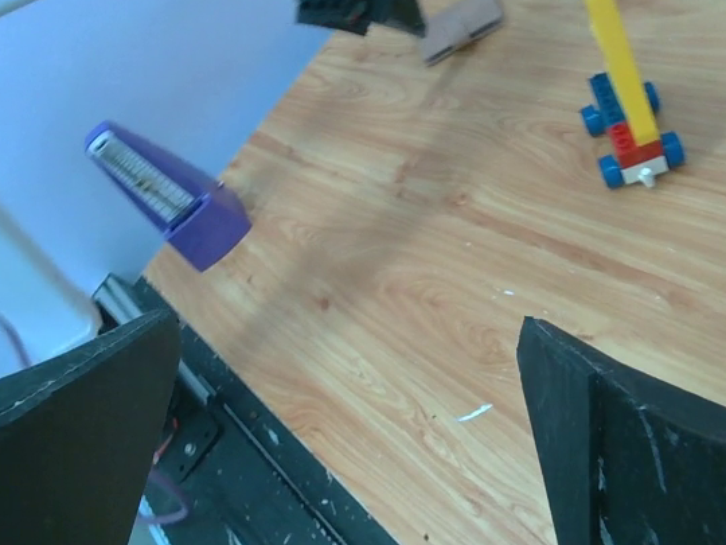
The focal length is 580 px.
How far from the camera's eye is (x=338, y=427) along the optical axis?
1.688 ft

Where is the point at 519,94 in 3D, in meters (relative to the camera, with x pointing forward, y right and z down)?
(0.596, 0.164, -0.186)

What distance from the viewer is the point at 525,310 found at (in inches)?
18.52

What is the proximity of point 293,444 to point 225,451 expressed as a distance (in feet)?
0.270

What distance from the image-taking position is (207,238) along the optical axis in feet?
2.354

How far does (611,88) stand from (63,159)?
67.7cm

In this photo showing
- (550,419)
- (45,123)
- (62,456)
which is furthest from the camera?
(45,123)

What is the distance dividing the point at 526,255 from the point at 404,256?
126 millimetres

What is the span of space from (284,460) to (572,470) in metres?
0.459

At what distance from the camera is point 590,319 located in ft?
1.430

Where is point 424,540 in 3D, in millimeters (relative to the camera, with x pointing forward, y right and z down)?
(424, 45, 195)

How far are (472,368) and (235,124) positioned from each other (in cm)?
59.6

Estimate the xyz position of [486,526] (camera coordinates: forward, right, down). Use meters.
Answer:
(0.405, 0.086, 0.177)

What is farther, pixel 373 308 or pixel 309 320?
pixel 309 320

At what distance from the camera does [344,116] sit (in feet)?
2.455

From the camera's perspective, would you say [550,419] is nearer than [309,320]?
Yes

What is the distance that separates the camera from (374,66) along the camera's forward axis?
0.768m

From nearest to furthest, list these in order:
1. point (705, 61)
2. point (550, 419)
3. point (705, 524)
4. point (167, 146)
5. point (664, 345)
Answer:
point (705, 524) < point (550, 419) < point (664, 345) < point (705, 61) < point (167, 146)

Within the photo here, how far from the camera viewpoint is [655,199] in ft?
1.492

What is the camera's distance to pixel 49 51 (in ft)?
2.338

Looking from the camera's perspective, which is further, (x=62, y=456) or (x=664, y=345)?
(x=664, y=345)

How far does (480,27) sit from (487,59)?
4.6 centimetres

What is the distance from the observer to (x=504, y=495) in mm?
408
